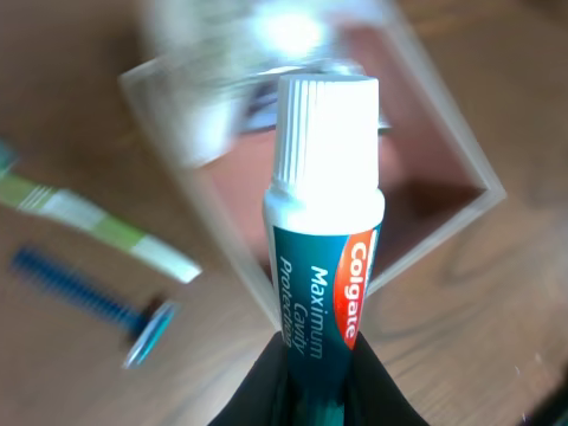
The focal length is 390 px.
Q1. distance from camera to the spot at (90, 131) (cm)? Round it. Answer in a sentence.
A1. The distance between the lens and the spot at (90, 131) is 31 cm.

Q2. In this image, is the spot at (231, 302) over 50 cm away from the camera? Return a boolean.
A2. false

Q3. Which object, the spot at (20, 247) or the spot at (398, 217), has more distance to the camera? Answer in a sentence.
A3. As for the spot at (20, 247) and the spot at (398, 217), the farther away is the spot at (398, 217).

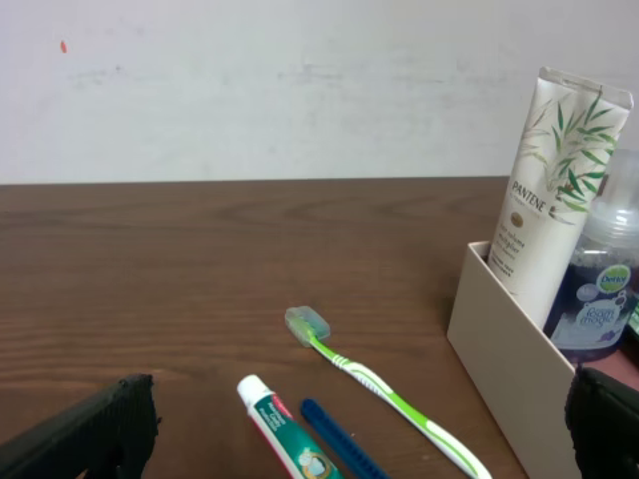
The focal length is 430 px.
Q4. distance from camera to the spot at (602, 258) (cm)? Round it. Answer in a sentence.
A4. The distance between the lens and the spot at (602, 258) is 28 cm.

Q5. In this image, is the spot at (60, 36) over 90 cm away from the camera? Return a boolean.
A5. false

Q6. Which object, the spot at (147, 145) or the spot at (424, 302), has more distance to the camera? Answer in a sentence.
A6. As for the spot at (147, 145) and the spot at (424, 302), the farther away is the spot at (147, 145).

